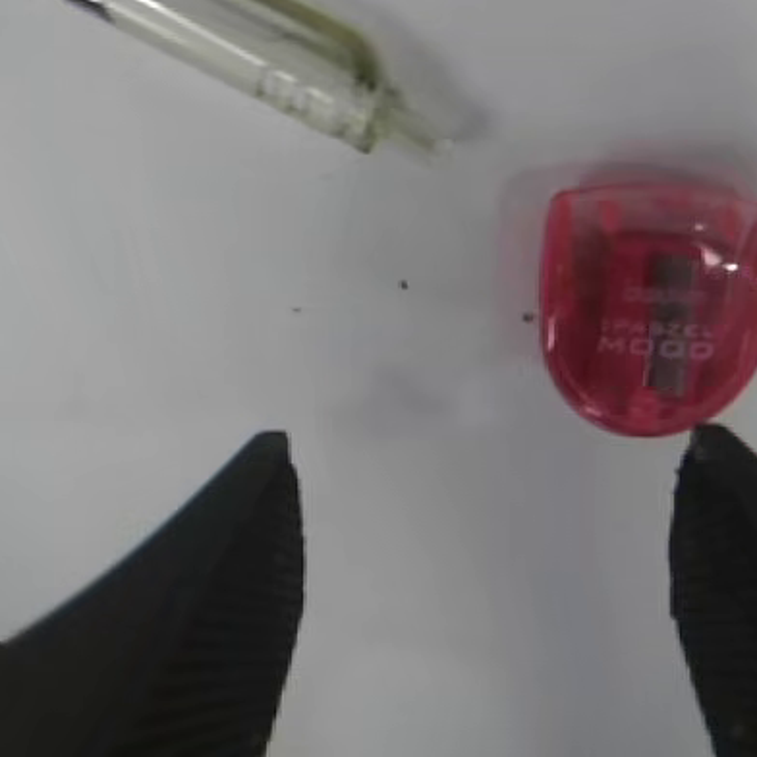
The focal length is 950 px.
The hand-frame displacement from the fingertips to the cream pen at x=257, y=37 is 0.033 meters to the left, 0.044 meters up and 0.045 meters forward.
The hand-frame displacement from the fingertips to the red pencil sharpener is 0.028 meters to the right, 0.011 meters up and 0.031 meters forward.
